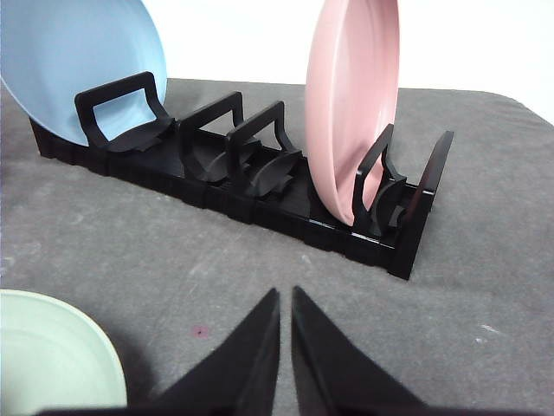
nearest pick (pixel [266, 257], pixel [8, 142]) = pixel [266, 257]
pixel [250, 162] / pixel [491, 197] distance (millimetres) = 255
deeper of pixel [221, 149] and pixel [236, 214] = pixel [221, 149]
